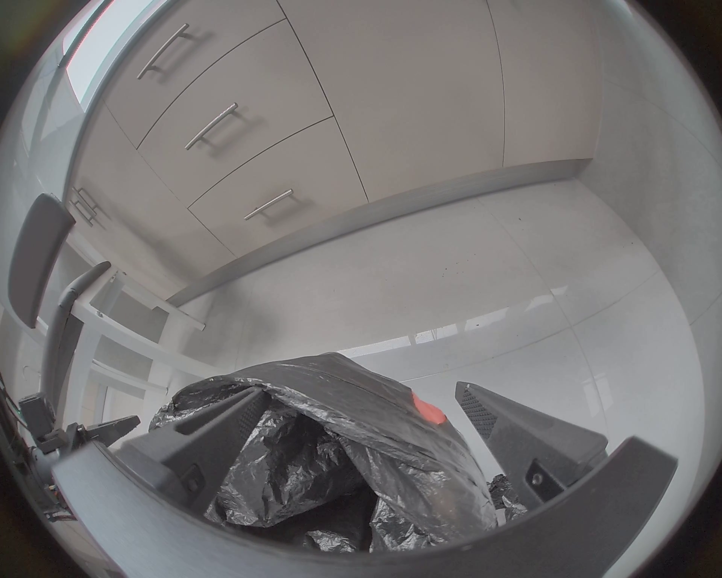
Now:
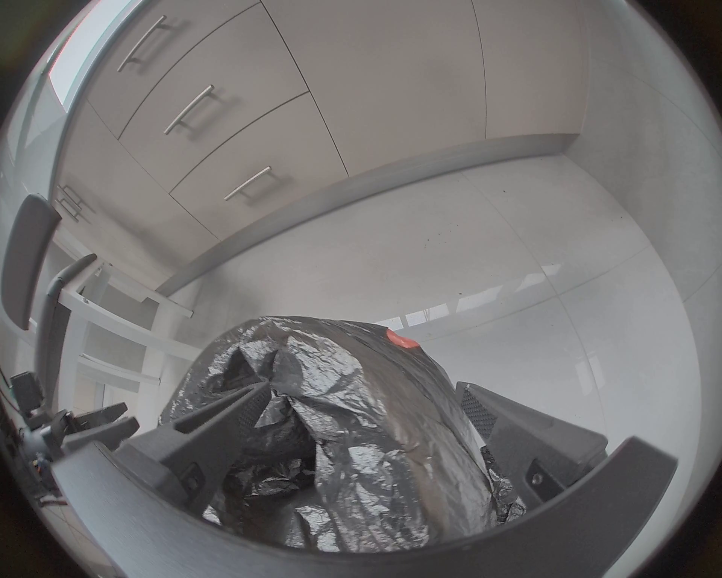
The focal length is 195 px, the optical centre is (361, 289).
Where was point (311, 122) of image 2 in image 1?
[334, 147]
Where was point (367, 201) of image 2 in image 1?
[385, 225]
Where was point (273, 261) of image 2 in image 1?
[289, 281]
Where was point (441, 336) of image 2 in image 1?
[458, 368]
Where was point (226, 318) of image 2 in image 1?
[240, 336]
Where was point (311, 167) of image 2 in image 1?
[332, 191]
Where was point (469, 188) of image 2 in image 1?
[486, 216]
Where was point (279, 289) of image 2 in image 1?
[295, 310]
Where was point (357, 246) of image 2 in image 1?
[375, 272]
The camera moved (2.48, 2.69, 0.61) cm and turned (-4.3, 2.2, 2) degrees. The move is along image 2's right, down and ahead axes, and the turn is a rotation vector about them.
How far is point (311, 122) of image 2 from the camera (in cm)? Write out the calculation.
Match in image 1: (334, 147)
Lens distortion: too large to triangulate
Depth: about 33.2 cm
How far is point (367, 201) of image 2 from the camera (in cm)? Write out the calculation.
Match in image 1: (385, 225)
Lens distortion: small
With the camera's turn undone = (385, 225) rotated by (4.3, -2.2, -2) degrees = (375, 208)
Parallax in x = 375 - 367 = 8 px, too small to triangulate
Depth: about 57.1 cm
